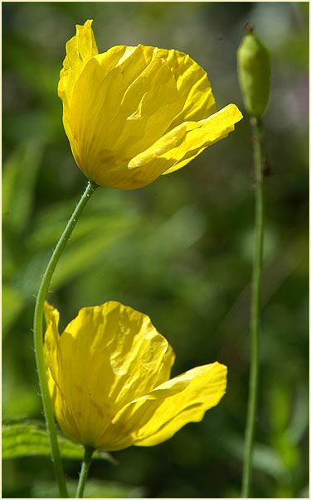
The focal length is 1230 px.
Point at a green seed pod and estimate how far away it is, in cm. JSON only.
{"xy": [254, 74], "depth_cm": 41.9}
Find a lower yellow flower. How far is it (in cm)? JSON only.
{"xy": [123, 379], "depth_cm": 37.1}
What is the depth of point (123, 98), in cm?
36.3
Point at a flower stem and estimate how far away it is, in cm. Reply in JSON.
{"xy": [255, 306], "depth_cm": 40.2}
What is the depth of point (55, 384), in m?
0.369
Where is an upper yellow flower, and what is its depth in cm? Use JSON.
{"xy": [136, 111], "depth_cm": 36.2}
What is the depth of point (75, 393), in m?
0.368
